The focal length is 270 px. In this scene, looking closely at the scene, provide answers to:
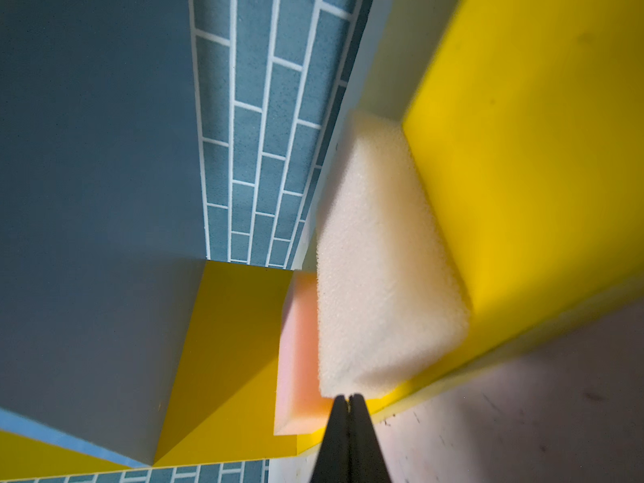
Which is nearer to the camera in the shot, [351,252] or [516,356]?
[516,356]

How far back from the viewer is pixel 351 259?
0.337 ft

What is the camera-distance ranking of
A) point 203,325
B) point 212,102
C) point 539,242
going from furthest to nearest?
point 212,102, point 203,325, point 539,242

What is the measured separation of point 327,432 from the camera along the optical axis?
0.07 meters

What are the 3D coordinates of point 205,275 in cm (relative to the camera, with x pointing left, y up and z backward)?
(13.9, -4.0, -34.5)

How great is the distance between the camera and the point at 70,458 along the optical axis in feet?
0.72

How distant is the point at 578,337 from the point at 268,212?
49.9cm

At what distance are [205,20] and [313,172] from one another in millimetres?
217

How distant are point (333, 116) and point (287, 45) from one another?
9.6 cm

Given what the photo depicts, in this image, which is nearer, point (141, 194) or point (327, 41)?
point (141, 194)

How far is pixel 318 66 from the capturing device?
1.124ft

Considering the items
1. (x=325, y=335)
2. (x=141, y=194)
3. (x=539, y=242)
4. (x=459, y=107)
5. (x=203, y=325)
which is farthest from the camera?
(x=203, y=325)

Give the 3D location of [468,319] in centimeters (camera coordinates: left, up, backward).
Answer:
(-4.1, -2.1, -7.3)

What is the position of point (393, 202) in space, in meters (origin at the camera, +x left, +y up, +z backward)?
(-0.026, 0.013, -0.094)

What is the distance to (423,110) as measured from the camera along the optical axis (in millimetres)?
116

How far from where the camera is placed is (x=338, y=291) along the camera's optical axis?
11.1 cm

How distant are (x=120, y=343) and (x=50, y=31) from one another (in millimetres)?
125

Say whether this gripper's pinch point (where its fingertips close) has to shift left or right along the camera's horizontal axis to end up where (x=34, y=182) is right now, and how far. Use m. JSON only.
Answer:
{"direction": "left", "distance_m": 0.096}

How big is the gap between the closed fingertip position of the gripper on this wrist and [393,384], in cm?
2.3

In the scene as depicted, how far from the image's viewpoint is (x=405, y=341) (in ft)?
0.24

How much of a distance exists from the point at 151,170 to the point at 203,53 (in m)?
0.23

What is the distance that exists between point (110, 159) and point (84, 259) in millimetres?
44

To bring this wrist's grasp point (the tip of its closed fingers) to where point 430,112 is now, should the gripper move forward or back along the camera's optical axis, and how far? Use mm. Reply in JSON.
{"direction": "forward", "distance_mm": 18}

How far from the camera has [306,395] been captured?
6.51 inches

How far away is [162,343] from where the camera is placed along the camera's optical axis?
21.9 centimetres

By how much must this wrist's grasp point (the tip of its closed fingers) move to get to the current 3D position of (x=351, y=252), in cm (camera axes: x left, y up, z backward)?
(-0.5, 5.0, -1.2)
